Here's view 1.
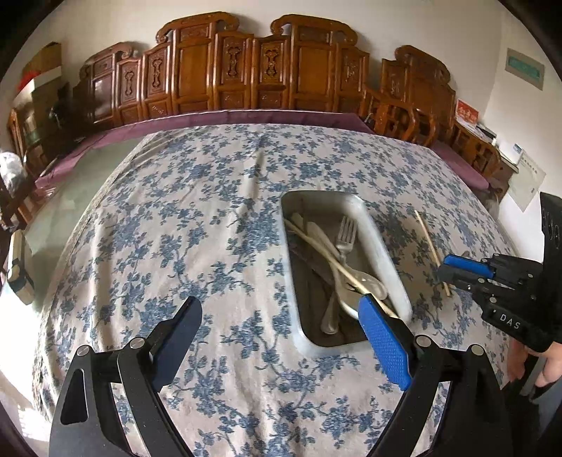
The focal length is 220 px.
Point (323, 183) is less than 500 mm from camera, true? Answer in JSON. {"estimate": true}
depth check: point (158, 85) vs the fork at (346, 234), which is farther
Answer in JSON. {"estimate": "point (158, 85)"}
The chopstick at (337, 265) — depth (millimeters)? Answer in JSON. {"estimate_mm": 247}
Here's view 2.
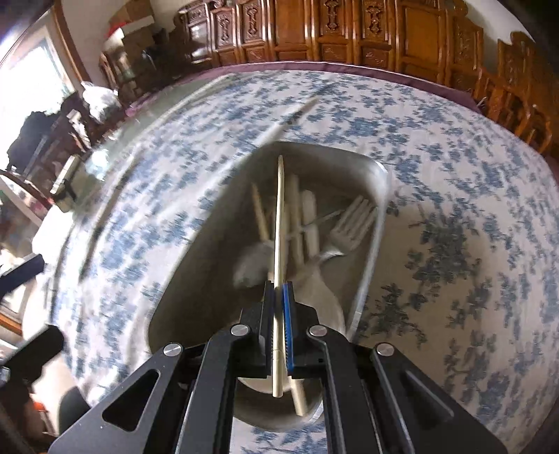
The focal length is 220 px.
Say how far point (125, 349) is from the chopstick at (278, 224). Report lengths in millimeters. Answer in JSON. {"estimate_mm": 204}
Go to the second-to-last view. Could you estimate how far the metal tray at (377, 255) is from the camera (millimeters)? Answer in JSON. {"estimate_mm": 255}
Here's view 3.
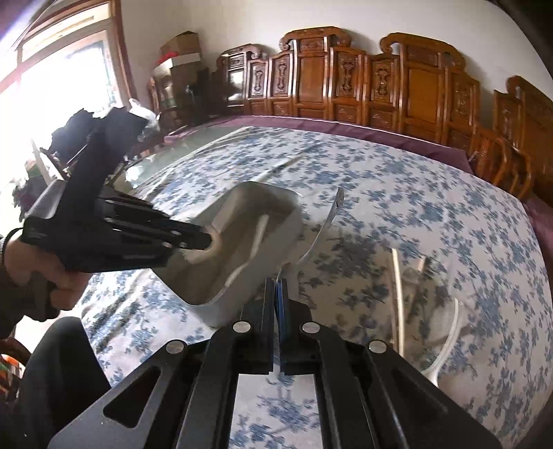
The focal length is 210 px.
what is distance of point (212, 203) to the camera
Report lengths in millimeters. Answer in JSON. {"estimate_mm": 306}
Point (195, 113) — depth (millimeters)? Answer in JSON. {"estimate_mm": 1555}
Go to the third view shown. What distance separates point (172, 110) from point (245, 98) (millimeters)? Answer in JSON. {"estimate_mm": 639}
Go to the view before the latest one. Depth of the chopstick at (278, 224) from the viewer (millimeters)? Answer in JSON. {"estimate_mm": 155}
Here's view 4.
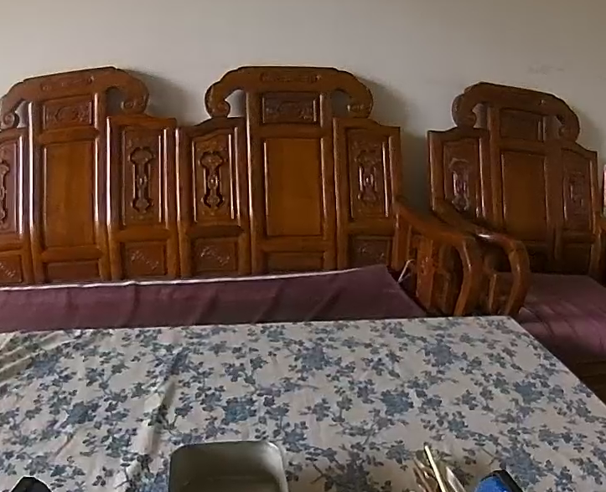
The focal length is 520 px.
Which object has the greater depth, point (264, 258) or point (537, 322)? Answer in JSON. {"estimate": "point (264, 258)"}
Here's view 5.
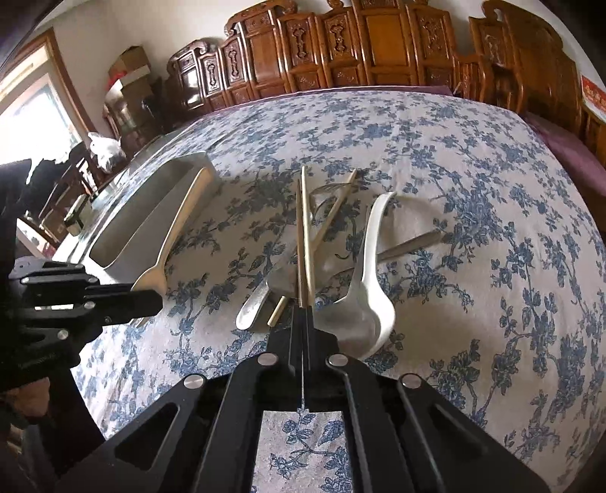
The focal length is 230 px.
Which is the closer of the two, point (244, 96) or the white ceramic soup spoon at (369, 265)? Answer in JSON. {"estimate": "white ceramic soup spoon at (369, 265)"}
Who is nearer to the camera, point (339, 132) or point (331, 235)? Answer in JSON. {"estimate": "point (331, 235)"}
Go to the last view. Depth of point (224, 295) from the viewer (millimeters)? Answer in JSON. {"estimate_mm": 190}
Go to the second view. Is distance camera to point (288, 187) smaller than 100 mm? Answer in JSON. {"estimate": false}
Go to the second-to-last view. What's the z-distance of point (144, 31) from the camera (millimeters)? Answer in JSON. {"estimate_mm": 1509}
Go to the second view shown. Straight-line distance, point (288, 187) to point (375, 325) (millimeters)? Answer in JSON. {"estimate_mm": 150}
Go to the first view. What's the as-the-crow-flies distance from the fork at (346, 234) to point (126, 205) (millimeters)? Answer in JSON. {"estimate_mm": 394}
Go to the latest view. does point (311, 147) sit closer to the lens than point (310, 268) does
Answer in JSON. {"estimate": false}
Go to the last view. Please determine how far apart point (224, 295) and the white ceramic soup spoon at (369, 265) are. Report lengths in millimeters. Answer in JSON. {"estimate_mm": 121}
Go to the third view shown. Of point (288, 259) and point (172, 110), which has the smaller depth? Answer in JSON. {"estimate": "point (288, 259)"}
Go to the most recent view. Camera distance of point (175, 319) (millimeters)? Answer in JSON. {"estimate_mm": 186}
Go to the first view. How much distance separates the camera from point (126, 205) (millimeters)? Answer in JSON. {"estimate_mm": 331}
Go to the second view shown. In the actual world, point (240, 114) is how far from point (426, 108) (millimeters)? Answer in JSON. {"estimate_mm": 374}
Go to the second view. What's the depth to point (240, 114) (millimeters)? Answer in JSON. {"estimate_mm": 349}
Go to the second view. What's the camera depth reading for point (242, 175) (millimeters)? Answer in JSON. {"estimate_mm": 181}
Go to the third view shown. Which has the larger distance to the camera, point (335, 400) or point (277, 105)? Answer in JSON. {"estimate": "point (277, 105)"}
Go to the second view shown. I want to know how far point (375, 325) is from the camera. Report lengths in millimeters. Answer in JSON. {"estimate_mm": 145}
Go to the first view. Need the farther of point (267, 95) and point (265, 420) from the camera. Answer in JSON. {"estimate": "point (267, 95)"}
